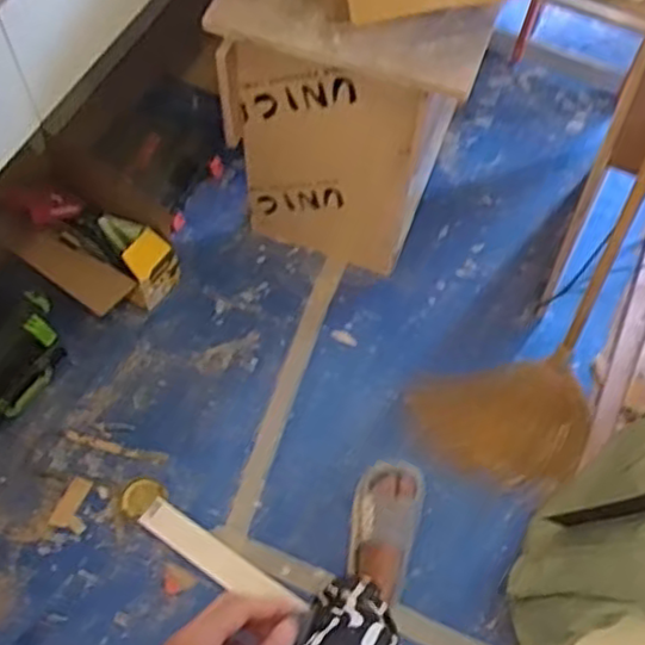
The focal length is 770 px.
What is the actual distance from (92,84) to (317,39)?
103.9 centimetres

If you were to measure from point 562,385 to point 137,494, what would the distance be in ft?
3.124

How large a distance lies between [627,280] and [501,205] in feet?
1.240

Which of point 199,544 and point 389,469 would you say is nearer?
point 389,469

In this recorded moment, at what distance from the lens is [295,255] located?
1972 millimetres

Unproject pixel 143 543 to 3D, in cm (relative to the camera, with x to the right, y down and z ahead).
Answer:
(-36.4, 44.9, 154.7)

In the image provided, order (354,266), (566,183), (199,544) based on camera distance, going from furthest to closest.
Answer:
(566,183), (354,266), (199,544)

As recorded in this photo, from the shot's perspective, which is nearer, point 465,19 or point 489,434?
point 465,19

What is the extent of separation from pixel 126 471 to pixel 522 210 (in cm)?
121.3

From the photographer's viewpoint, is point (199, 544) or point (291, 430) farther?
point (291, 430)

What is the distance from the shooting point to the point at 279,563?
1512 mm

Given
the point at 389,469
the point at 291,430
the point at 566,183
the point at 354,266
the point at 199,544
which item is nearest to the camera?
the point at 389,469

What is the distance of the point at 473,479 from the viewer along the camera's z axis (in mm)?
1627

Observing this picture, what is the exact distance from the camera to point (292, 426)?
1.712 m

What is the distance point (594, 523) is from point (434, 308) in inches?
27.25

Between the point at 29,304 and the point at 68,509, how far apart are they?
1.497 ft

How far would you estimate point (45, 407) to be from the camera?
5.535 feet

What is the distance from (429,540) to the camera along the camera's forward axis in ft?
5.230

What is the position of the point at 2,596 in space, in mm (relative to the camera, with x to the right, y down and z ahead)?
(-628, 538, 1486)

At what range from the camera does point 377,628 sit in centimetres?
88.1

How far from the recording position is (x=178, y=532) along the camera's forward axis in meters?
1.557

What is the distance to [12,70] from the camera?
45.15 inches

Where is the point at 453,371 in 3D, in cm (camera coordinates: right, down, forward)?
(30.9, 11.6, 181.8)
